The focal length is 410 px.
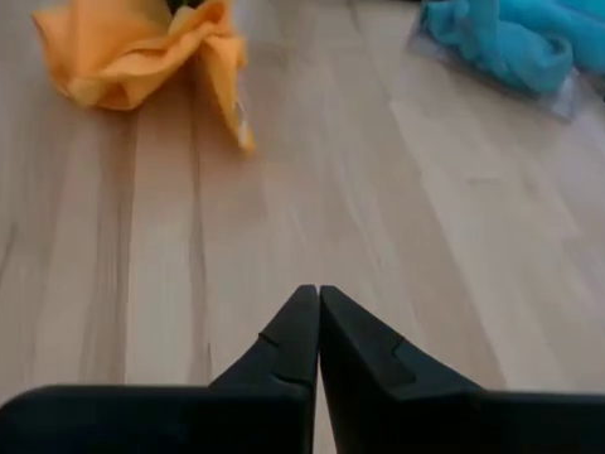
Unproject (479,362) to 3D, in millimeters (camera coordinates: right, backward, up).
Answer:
(115, -272, -88)

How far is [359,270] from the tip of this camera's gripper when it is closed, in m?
0.184

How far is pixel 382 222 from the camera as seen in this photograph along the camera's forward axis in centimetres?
32.0

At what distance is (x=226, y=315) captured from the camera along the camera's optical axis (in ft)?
0.813

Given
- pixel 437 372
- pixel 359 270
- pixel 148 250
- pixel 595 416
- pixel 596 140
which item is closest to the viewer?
pixel 595 416

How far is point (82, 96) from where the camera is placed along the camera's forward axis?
11.42 inches

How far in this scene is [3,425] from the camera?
3.4cm

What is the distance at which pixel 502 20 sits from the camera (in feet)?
1.407

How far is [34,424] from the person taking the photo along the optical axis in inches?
1.36

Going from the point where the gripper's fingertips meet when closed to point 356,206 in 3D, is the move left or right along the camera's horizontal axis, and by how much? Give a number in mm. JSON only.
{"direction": "right", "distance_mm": 37}

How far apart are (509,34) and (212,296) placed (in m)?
0.400

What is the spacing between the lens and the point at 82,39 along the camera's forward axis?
296mm

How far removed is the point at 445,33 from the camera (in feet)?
1.512

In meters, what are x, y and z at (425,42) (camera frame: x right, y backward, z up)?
(0.140, -0.478, 0.212)

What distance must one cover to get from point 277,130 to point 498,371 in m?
0.243

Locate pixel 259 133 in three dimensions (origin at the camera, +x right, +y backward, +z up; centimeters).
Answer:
(-3.7, -34.3, 7.9)

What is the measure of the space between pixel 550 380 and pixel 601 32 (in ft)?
1.106

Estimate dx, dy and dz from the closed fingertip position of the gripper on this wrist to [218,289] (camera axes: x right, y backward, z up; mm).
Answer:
(-57, -147, -20)

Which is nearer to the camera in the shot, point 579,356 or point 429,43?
point 579,356

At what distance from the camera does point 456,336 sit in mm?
278

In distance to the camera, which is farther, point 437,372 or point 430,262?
point 430,262

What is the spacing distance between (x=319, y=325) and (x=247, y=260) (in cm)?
19.4

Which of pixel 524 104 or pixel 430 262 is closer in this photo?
pixel 430 262

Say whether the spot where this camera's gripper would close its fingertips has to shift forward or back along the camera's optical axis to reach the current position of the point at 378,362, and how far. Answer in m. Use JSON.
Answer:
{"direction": "back", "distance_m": 0.043}

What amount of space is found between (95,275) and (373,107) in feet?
0.945

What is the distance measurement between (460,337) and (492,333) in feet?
0.084

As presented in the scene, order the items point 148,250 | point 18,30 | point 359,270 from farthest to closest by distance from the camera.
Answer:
point 18,30 > point 359,270 > point 148,250
